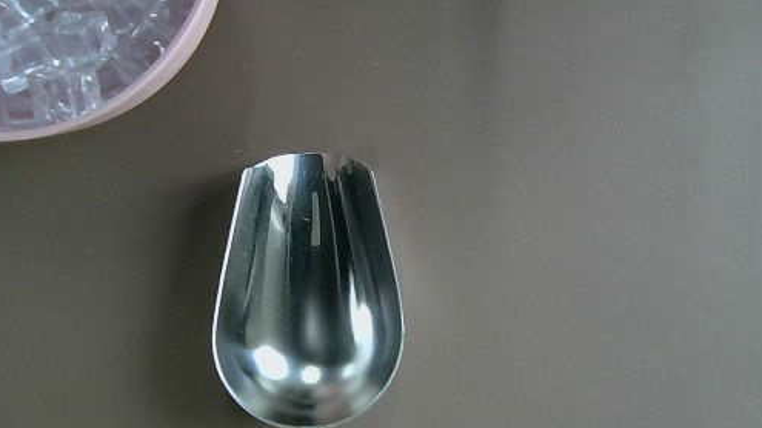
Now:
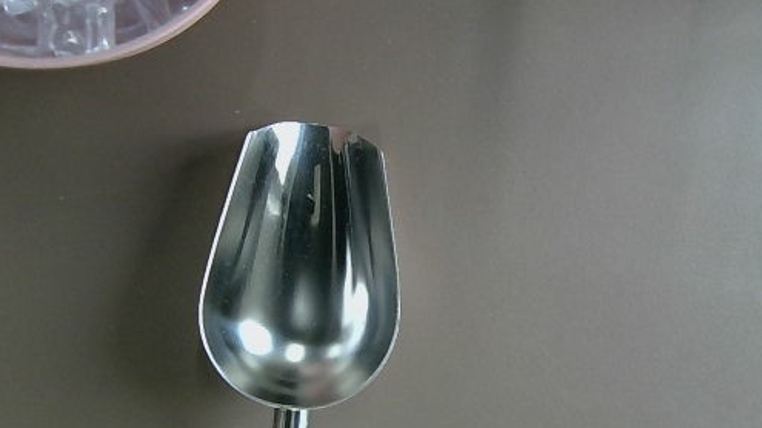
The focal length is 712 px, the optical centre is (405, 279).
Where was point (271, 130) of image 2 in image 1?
[267, 164]
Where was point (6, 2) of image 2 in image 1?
[5, 83]
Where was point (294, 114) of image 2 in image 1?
[292, 146]
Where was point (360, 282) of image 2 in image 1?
[364, 301]
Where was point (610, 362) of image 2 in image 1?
[640, 356]
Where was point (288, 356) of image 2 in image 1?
[304, 378]
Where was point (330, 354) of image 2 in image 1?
[344, 374]
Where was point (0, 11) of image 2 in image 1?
[2, 92]
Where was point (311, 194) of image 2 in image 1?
[310, 222]
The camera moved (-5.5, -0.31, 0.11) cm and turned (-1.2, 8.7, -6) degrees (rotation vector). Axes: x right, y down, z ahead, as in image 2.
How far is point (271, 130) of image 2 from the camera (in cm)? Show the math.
Same point in image 1: (267, 164)
Lens distortion: small
Corrected for the turn = (267, 164) rotated by (1.2, -8.7, 6) degrees = (164, 123)
Shift in x = 164 - 271 = -107 px
Pixels from centre = 164 - 405 = -241 px
Depth = (focal length * move right - pixels from centre * move ahead) / shift = (712 * (-5.5) - (-241) * 0.11) / (-107) = (-3916 - (-26.51)) / (-107) = -3889.49 / (-107) = 36.4 cm
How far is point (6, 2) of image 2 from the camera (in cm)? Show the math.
Same point in image 1: (5, 83)
Lens distortion: small
Corrected for the turn = (5, 83) rotated by (1.2, -8.7, 6) degrees = (-128, -6)
Shift in x = -128 - 6 = -134 px
Pixels from centre = -128 - 405 = -533 px
Depth = (focal length * move right - pixels from centre * move ahead) / shift = (712 * (-5.5) - (-533) * 0.11) / (-134) = (-3916 - (-58.63)) / (-134) = -3857.37 / (-134) = 28.8 cm
